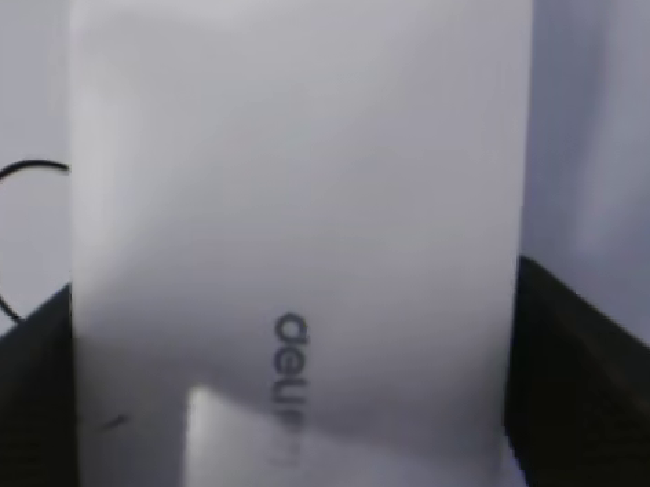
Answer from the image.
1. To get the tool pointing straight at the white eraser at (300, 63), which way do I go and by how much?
left: 0.1 centimetres, up: 4.7 centimetres
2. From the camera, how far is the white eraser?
around 9.2 centimetres
